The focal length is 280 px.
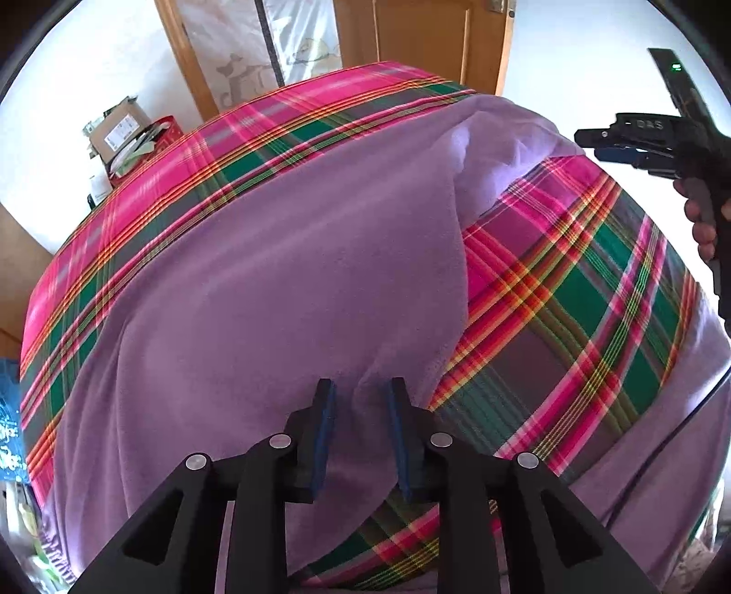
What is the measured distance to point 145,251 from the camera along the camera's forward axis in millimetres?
185

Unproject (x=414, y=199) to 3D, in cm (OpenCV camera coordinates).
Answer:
(3.1, -7.2, 16.4)

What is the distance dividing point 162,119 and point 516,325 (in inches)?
48.03

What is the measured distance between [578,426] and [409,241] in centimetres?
14.1

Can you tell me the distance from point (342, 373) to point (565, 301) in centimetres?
13.7

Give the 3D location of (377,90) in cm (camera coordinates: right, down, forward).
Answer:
(1.6, -27.8, 27.0)

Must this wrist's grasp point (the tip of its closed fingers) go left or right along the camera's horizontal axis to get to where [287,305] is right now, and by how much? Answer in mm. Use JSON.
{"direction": "left", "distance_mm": 40}

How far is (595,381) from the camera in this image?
11.7 cm

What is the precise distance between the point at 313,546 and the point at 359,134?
0.301 m

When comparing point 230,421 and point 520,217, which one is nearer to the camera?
point 230,421

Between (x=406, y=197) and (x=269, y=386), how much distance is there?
0.135 metres

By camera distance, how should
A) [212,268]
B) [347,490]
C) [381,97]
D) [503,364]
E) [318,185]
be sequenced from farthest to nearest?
1. [381,97]
2. [318,185]
3. [212,268]
4. [503,364]
5. [347,490]

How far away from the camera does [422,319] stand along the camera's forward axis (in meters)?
0.136

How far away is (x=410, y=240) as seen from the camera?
152 mm

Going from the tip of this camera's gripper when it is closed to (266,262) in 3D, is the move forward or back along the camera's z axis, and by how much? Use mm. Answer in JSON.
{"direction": "forward", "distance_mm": 24}

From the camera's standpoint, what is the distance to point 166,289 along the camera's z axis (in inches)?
6.09

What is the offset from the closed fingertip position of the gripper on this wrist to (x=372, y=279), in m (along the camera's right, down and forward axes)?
(0.004, -0.052, 0.014)

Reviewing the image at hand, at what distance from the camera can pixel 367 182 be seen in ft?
0.585

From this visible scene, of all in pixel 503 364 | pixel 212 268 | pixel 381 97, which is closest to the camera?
pixel 503 364

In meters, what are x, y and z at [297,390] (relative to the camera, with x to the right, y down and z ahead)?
(-0.031, 0.035, 0.124)

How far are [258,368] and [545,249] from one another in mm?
186

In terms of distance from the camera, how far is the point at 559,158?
19.5cm

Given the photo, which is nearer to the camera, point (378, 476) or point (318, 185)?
point (378, 476)

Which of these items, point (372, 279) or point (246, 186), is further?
point (246, 186)

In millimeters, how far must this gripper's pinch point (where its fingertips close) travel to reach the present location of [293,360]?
36

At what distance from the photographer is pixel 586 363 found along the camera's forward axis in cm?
12.2

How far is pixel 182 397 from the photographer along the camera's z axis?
12.6 cm
